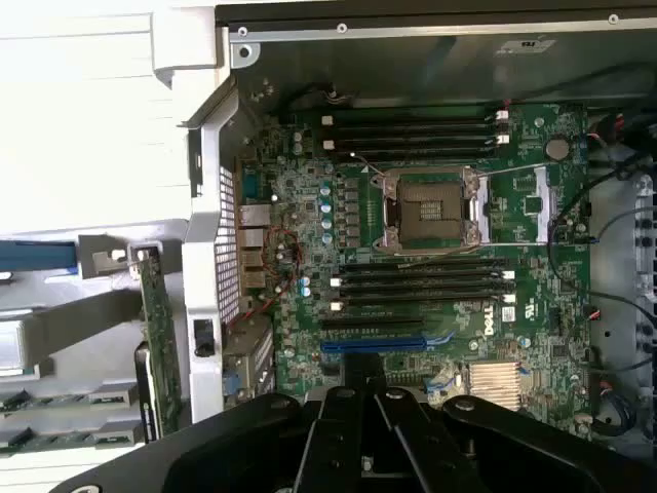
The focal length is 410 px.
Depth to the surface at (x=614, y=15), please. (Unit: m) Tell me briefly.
0.206 m.
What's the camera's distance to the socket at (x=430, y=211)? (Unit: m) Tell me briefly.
0.357 m.
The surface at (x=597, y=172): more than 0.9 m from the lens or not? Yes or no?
No.
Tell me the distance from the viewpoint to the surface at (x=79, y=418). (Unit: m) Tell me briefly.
0.370 m.
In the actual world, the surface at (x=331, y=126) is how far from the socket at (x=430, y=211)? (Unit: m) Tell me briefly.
Close to 0.114 m.
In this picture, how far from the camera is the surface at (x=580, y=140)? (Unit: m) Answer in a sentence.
It's roughly 0.360 m from the lens.
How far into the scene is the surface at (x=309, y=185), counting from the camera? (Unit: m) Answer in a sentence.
I'd say 0.360 m.
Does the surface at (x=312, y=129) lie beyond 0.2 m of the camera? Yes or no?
Yes.
